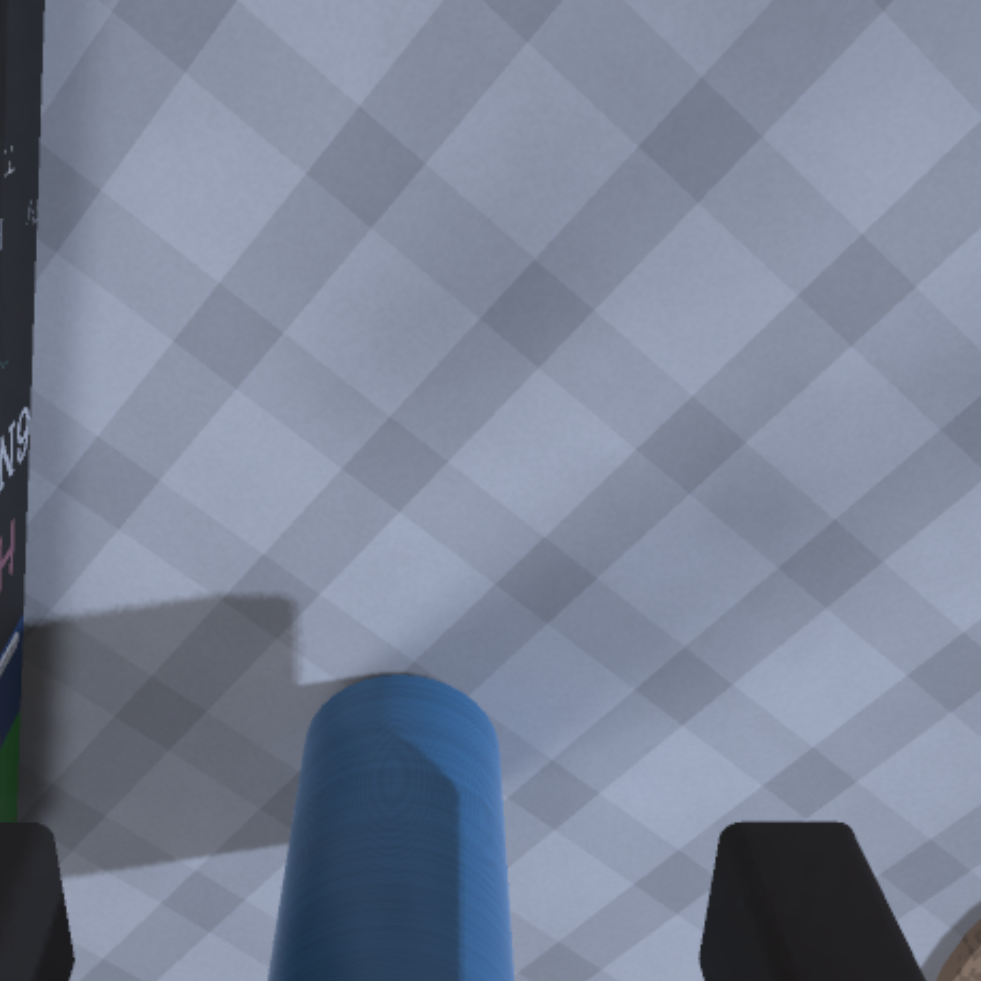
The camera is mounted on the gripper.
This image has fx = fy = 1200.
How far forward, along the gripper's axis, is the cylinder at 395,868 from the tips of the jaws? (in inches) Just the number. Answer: 0.8
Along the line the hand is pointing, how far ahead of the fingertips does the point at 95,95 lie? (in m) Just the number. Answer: 0.062
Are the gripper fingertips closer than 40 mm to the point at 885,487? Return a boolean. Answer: false
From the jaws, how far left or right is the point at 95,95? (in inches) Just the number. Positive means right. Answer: -1.4
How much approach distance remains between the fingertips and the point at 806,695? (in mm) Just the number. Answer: 59
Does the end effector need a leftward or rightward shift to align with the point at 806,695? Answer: right
